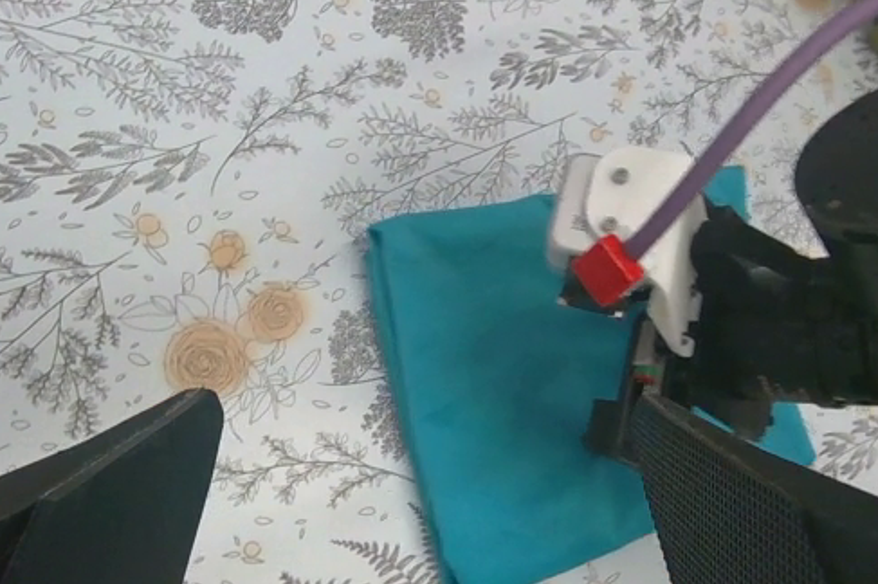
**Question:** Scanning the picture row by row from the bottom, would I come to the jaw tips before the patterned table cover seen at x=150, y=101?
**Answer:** Yes.

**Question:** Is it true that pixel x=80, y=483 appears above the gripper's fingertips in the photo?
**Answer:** No.

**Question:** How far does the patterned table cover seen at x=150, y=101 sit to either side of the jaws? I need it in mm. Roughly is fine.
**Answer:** Left by 137 millimeters.

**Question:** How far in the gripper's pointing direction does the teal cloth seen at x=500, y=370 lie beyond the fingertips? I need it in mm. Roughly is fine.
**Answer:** Approx. 140 millimeters.

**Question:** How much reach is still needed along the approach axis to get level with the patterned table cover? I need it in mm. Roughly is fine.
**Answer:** Approx. 223 millimeters.

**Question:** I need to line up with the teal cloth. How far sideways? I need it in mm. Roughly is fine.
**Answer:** Right by 39 millimeters.

